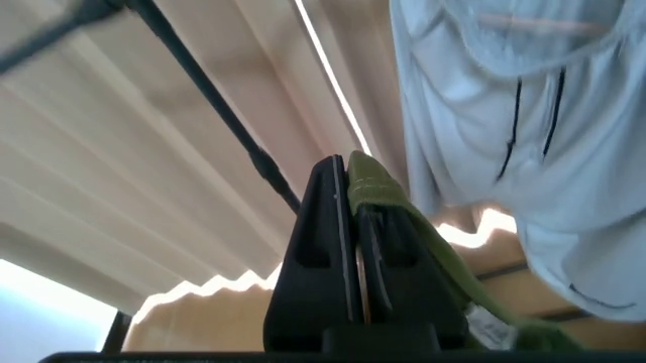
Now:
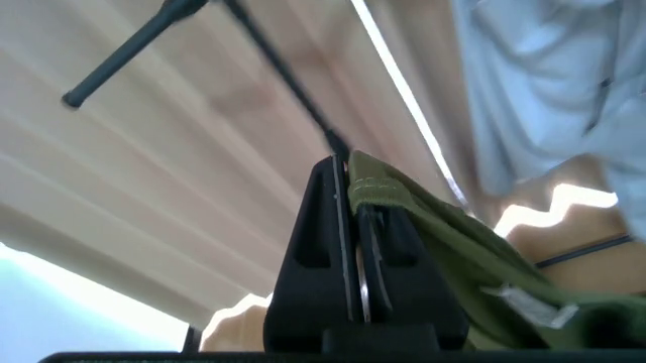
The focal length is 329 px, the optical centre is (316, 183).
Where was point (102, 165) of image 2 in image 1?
[20, 144]
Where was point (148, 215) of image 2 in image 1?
[75, 199]
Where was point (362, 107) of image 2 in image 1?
[306, 117]
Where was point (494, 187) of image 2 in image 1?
[426, 206]
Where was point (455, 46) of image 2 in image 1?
[399, 73]
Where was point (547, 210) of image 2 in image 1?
[475, 231]
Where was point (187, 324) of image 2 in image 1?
[115, 309]
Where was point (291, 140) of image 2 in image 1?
[232, 141]
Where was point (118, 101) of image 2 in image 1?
[41, 79]
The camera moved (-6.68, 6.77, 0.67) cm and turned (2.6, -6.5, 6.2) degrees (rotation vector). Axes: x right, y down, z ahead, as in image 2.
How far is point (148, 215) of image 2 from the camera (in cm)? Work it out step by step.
Same point in image 1: (75, 199)
Lens distortion: small
With the camera's turn undone = (75, 199) rotated by (-2.6, 6.5, -6.2) degrees = (131, 235)
Disparity in y = 235 - 215 = 20 px
Pixels from centre = 235 - 183 = 52 px
Depth = (focal length · move down - pixels from centre · move ahead) / disparity = (329 · 6.77 - 52 · 0.67) / 20 = (2227.33 - 34.84) / 20 = 2192.49 / 20 = 109.6 cm
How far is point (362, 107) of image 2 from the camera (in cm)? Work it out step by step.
Same point in image 1: (306, 117)
Lens distortion: small
With the camera's turn undone = (306, 117) rotated by (-2.6, 6.5, -6.2) degrees = (337, 132)
Disparity in x = 337 - 362 = -25 px
Pixels from centre = 337 - 316 = 21 px
Depth = (focal length · move right - pixels from centre · move ahead) / disparity = (329 · (-6.68) - 21 · 0.67) / (-25) = (-2197.72 - 14.07) / (-25) = -2211.79 / (-25) = 88.5 cm
